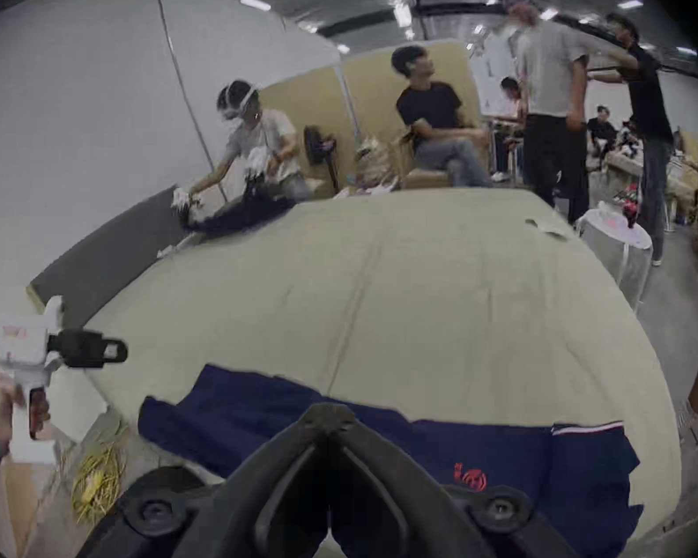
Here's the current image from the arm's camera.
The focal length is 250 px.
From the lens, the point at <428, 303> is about 0.435 m away.
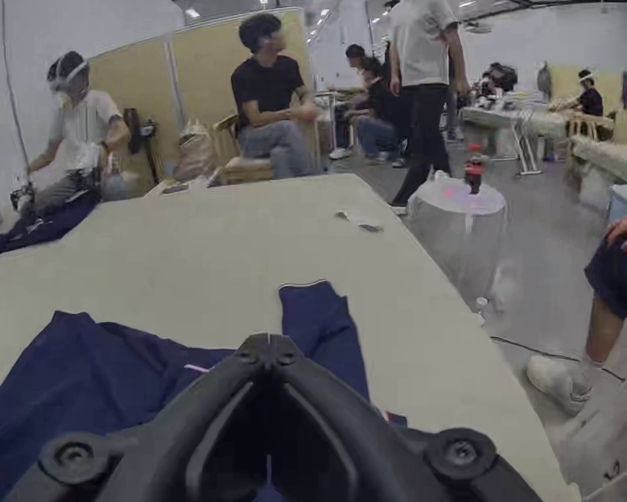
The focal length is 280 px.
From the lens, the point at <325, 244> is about 0.637 m away.
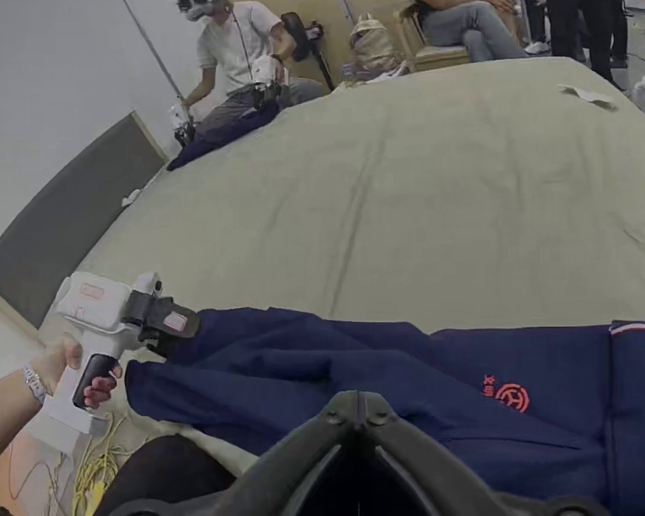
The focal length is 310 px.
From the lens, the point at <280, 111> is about 1.238 m away.
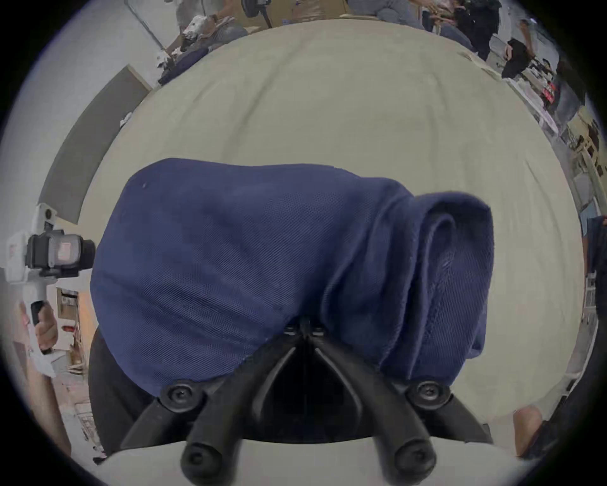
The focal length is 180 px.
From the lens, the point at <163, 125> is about 0.251 m away.
